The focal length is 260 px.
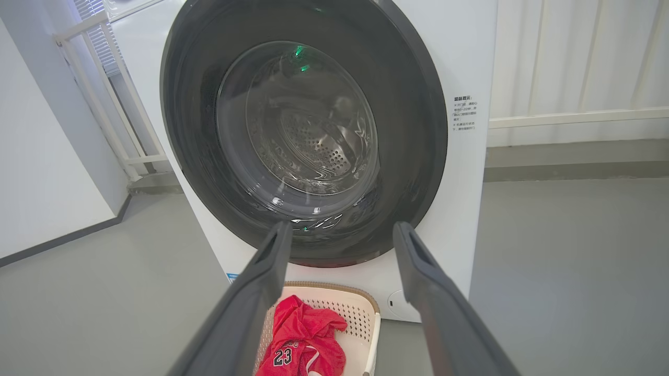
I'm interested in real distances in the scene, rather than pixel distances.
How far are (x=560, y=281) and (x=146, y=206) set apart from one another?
74.75 inches

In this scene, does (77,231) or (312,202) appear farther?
(77,231)

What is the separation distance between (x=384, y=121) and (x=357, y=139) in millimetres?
91

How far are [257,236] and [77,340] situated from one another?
0.687 metres

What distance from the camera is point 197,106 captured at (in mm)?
429

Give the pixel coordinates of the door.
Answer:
[302,130]

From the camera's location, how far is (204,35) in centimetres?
35.8

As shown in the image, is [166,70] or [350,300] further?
[350,300]

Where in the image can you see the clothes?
[301,335]

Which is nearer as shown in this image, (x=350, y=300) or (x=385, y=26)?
(x=385, y=26)

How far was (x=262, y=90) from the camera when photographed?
17.02 inches

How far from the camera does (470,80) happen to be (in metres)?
0.326

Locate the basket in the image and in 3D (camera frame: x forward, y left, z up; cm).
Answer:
(366, 308), at (51.8, -6.7, -24.6)

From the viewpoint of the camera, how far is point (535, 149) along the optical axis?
113.3 centimetres

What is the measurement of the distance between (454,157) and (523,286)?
18.80 inches

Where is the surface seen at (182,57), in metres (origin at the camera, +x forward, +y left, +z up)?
(0.379, 0.226, 0.196)

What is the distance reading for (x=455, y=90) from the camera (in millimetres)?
335

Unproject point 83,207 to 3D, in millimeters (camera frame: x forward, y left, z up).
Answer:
(1269, 1276, -103)

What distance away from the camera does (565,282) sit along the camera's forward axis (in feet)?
1.983

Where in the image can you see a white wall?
[42,183]

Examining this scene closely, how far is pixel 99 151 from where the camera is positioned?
1434mm
